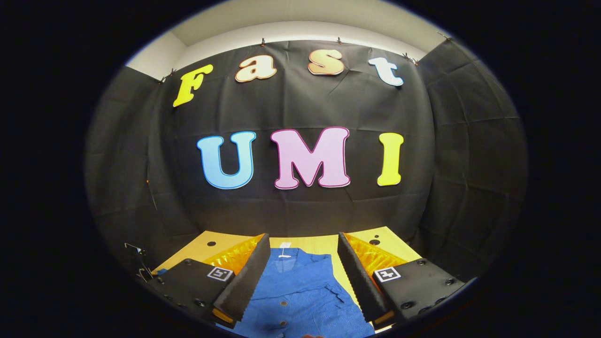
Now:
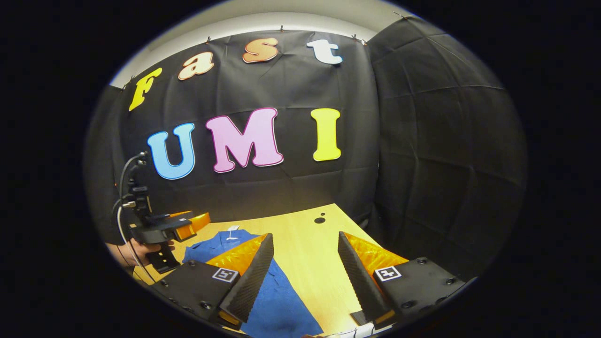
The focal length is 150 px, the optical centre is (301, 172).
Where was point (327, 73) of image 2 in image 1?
[391, 96]
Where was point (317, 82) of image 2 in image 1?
[384, 104]
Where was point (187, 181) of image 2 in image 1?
[240, 193]
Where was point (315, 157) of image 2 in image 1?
[379, 182]
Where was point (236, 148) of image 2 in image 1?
[303, 165]
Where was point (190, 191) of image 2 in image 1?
[242, 203]
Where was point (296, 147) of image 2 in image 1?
[362, 170]
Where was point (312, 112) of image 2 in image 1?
[381, 136]
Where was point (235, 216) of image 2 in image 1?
[288, 233]
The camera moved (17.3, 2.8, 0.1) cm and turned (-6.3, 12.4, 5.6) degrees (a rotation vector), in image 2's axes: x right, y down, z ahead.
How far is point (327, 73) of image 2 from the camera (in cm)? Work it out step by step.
Match in image 1: (391, 96)
Lens distortion: too large to triangulate
Depth by eye ≈ 67.3 cm
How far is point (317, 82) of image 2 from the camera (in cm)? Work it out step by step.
Match in image 1: (384, 104)
Lens distortion: too large to triangulate
Depth by eye ≈ 68.0 cm
